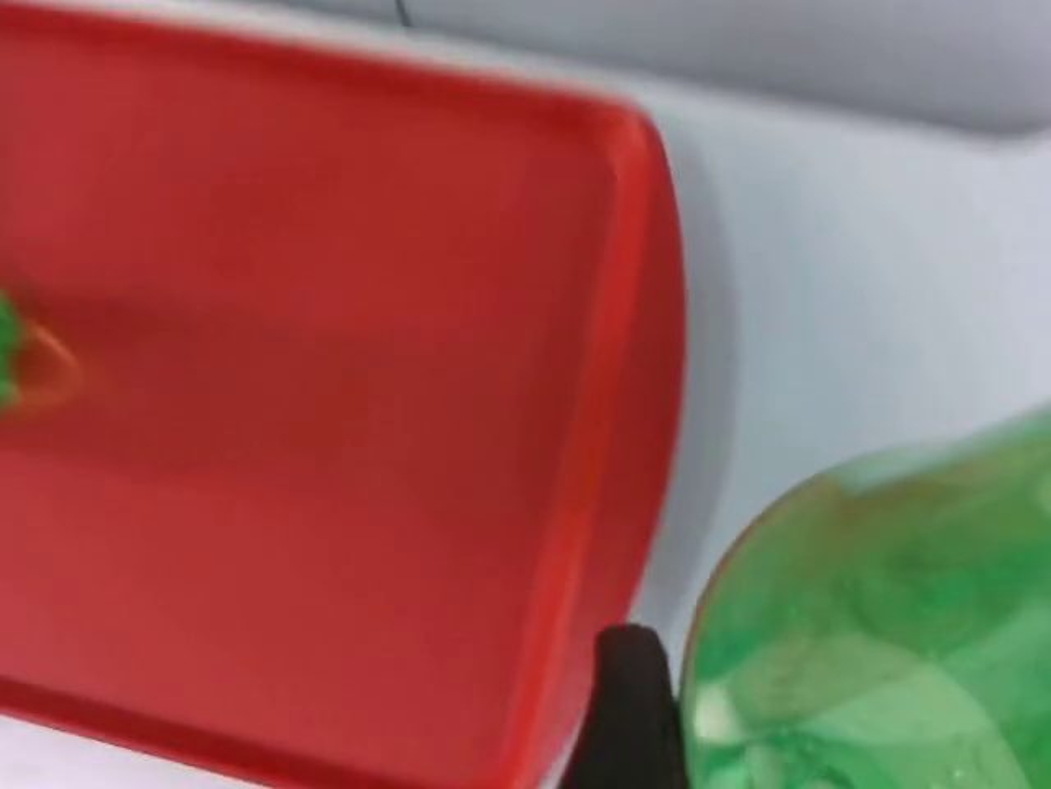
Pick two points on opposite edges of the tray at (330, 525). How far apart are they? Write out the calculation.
Real size ~ 22.5 cm
Edge pixels: (78, 396), (679, 396)
Apparent size = 679 - 78 = 601 px
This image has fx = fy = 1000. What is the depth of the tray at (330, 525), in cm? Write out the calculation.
Distance from the camera = focal length * real size / apparent size = 1000 * 22.5 / 601 = 37.4 cm
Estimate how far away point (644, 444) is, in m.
0.35
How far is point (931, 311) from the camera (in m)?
0.36
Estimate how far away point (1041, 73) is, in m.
0.38
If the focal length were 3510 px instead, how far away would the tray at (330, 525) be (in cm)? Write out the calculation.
Distance from the camera = focal length * real size / apparent size = 3510 * 22.5 / 601 = 131.4 cm
